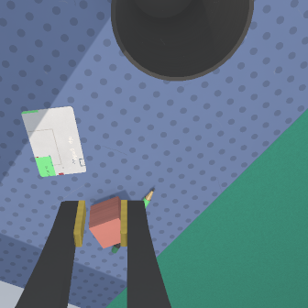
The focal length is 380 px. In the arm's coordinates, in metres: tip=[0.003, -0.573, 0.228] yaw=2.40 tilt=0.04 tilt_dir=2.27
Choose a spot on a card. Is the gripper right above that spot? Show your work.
Card: at (54, 140)
Going straight down, the gripper lands at: (108, 21)
Error right in the image: about -0.064 m
Error up in the image: about -0.125 m
Image right, in the arm's axes = (cos(yaw), sin(yaw)) = (cos(2.40), sin(2.40)) = (-0.737, 0.675)
Image up, in the arm's axes = (-sin(yaw), cos(yaw)) = (-0.675, -0.737)
Move = error right * image right + error up * image up = -0.064 * (-0.737, 0.675) + (-0.125) * (-0.675, -0.737) = (0.132, 0.049) m
Target = tip + move = (0.003, -0.573) + (0.132, 0.049) = (0.135, -0.524) m
Distance to move = sqrt(0.132^2 + 0.049^2) = 0.141 m
Lined up (within 0.02 m)? 0.141 >= 0.02, so no
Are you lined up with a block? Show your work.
Block: at (106, 222)
Going straight down, the gripper lands at: (108, 21)
Error right in the image: about -0.012 m
Error up in the image: about -0.215 m
Image right, in the arm's axes = (cos(yaw), sin(yaw)) = (cos(2.40), sin(2.40)) = (-0.737, 0.675)
Image up, in the arm's axes = (-sin(yaw), cos(yaw)) = (-0.675, -0.737)
Move = error right * image right + error up * image up = -0.012 * (-0.737, 0.675) + (-0.215) * (-0.675, -0.737) = (0.154, 0.150) m
Target = tip + move = (0.003, -0.573) + (0.154, 0.150) = (0.157, -0.423) m
Distance to move = sqrt(0.154^2 + 0.150^2) = 0.215 m
Lined up (within 0.02 m)? 0.215 >= 0.02, so no
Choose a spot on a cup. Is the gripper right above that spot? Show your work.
Cup: at (180, 29)
Going straight down, the gripper lands at: (108, 21)
Error right in the image: about 0.060 m
Error up in the image: about 0.002 m
Image right, in the arm's axes = (cos(yaw), sin(yaw)) = (cos(2.40), sin(2.40)) = (-0.737, 0.675)
Image up, in the arm's axes = (-sin(yaw), cos(yaw)) = (-0.675, -0.737)
Move = error right * image right + error up * image up = 0.060 * (-0.737, 0.675) + 0.002 * (-0.675, -0.737) = (-0.046, 0.039) m
Target = tip + move = (0.003, -0.573) + (-0.046, 0.039) = (-0.043, -0.534) m
Distance to move = sqrt((-0.046)^2 + 0.039^2) = 0.060 m
Lined up (within 0.02 m)? 0.060 >= 0.02, so no
